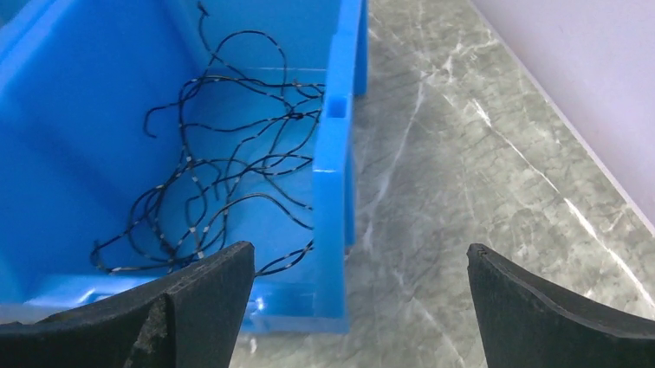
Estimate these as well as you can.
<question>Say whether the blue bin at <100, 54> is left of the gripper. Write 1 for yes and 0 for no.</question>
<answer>1</answer>
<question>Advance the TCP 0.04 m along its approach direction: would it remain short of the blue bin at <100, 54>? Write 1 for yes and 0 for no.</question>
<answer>1</answer>
